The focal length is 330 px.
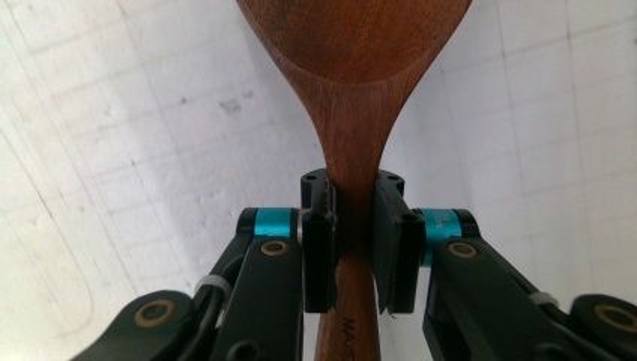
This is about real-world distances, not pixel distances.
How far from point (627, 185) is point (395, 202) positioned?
124 millimetres

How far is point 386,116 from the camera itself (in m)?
0.079

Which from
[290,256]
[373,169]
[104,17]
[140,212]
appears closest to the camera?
[290,256]

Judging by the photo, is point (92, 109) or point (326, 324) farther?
point (92, 109)

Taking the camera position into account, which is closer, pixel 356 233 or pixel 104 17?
pixel 356 233

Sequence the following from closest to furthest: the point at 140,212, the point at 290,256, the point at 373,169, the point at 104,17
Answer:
the point at 290,256, the point at 373,169, the point at 104,17, the point at 140,212

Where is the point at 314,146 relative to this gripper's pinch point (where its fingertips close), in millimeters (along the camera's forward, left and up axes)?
(27, 12, 21)

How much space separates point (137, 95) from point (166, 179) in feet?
0.127

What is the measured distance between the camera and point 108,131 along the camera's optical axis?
0.479 ft

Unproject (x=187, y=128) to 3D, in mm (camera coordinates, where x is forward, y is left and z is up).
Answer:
(143, 57, 22)

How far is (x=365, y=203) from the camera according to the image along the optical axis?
8.6 centimetres

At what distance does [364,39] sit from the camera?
0.075 metres

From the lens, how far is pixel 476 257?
0.204 feet

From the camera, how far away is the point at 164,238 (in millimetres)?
158

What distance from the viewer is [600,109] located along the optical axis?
126 millimetres

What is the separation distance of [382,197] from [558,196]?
0.340 feet

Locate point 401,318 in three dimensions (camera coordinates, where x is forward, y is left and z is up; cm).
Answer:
(15.7, -4.1, -6.7)

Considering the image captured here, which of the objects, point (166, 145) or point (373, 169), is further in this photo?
point (166, 145)

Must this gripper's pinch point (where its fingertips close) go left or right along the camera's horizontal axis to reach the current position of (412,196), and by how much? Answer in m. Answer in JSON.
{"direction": "right", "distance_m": 0.031}

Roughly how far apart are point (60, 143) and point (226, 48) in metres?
0.091

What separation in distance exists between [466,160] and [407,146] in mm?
25

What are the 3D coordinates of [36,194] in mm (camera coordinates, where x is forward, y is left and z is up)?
(157, 137, -7)

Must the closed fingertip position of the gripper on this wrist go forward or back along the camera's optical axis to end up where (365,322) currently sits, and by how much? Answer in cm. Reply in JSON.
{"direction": "back", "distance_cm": 2.9}

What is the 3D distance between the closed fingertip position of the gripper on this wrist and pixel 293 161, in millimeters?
39

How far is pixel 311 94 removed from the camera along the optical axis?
0.079 meters

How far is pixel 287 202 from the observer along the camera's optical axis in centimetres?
14.7

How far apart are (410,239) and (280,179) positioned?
3.38 inches
